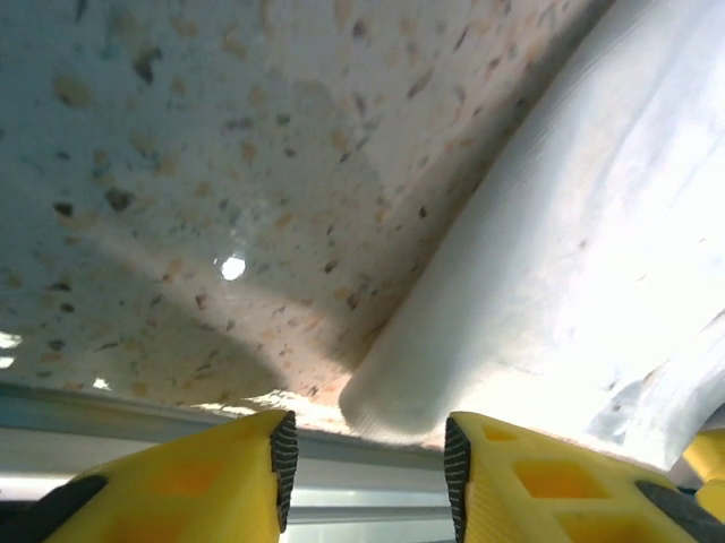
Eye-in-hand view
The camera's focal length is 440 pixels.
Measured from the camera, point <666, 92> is 8.3 cm away.
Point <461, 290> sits 9.1 cm from the camera.
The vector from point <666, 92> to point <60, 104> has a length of 9.9 cm.
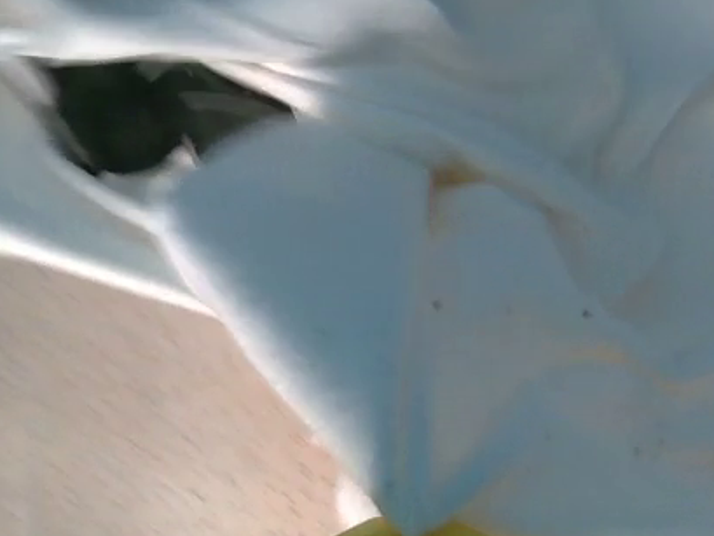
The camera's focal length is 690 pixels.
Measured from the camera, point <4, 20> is 24.3 cm away.
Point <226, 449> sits 36.5 cm from the camera.
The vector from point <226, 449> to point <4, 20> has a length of 22.4 cm.
